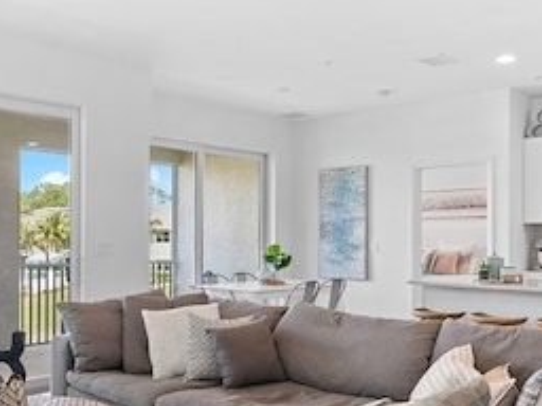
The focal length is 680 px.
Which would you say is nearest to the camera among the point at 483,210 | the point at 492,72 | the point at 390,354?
the point at 390,354

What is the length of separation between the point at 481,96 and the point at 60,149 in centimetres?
434

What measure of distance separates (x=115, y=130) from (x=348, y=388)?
3.32 meters

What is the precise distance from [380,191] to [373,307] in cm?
137

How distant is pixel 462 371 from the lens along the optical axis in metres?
2.70

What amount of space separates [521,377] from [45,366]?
3.96 m

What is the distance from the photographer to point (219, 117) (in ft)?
25.6

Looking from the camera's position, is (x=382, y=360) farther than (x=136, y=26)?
No

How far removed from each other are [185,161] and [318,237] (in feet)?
6.56

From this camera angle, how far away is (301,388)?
3.57 m

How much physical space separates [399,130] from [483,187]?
92.7 inches

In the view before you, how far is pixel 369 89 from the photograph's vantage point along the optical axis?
7.11 m

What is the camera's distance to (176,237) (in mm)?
7396

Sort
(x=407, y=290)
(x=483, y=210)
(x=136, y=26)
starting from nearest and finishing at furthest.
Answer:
(x=136, y=26), (x=407, y=290), (x=483, y=210)

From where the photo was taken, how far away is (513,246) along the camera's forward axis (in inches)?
275

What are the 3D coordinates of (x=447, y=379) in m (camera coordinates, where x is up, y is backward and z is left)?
(-0.72, -2.72, -0.71)

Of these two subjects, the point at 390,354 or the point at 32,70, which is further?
the point at 32,70

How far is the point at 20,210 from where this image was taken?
207 inches

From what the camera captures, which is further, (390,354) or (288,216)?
(288,216)

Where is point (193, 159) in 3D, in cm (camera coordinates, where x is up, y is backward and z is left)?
(48, -762, 88)

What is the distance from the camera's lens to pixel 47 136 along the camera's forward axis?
5.48 m

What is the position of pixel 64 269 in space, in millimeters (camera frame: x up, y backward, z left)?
(-556, -5474, 1714)

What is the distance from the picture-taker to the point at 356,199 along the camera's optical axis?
26.7 feet
